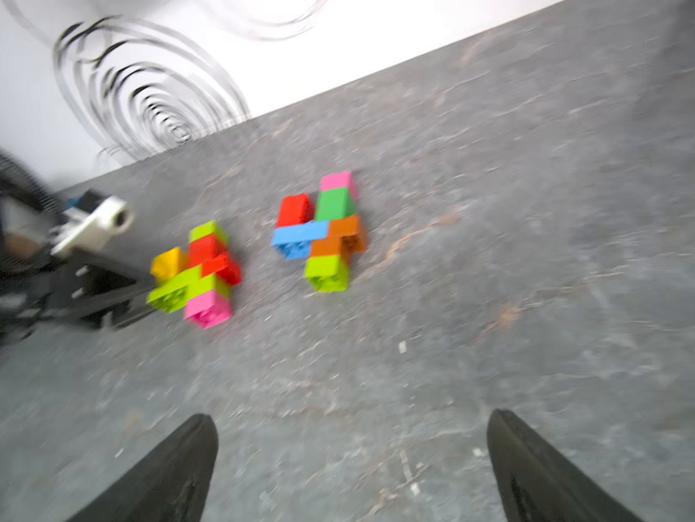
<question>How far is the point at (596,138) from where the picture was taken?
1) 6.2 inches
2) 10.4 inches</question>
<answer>2)</answer>
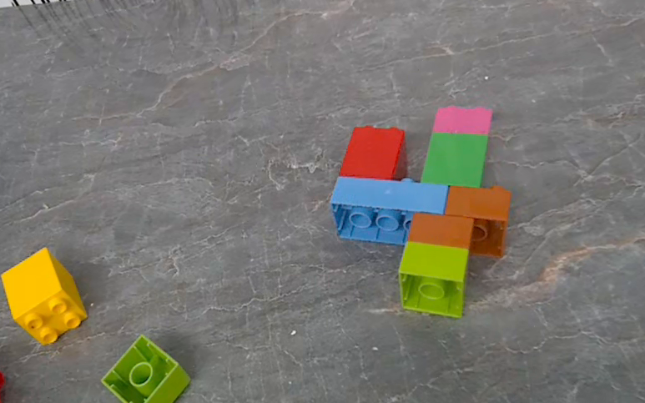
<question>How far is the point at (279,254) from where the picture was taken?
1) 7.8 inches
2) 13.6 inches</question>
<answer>2)</answer>
